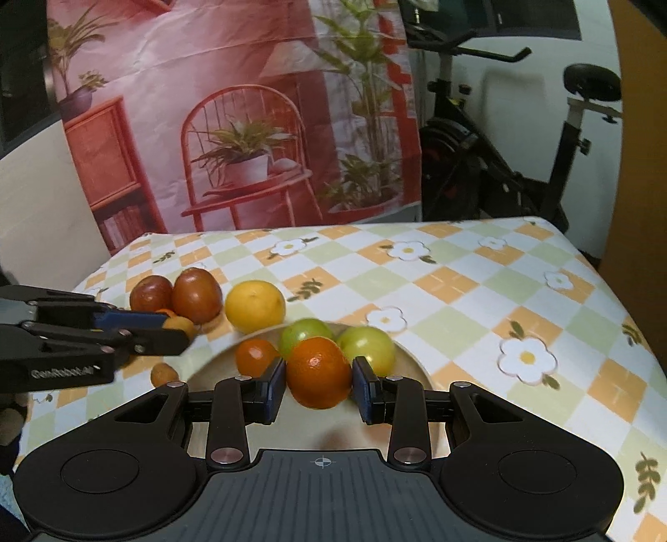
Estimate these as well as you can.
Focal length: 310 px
Taking depth into account, what's the distance between the checked tablecloth near (480, 292) and the pale plate near (414, 365)? I need it in meters.
Answer:
0.149 meters
Range to the small orange near (255, 355)? I need it in meters.
Answer:
0.240 meters
Give me the range from the camera to the checked tablecloth near (480, 292). I need it in meters.
Answer:
0.304 meters
Tell me how far into the scene the larger orange near (319, 371) sits, measured from the camera. I need it in meters.
Answer:
0.135 meters
From the camera's point of view, is point (500, 320) more than 0.14 meters away?
Answer:
yes
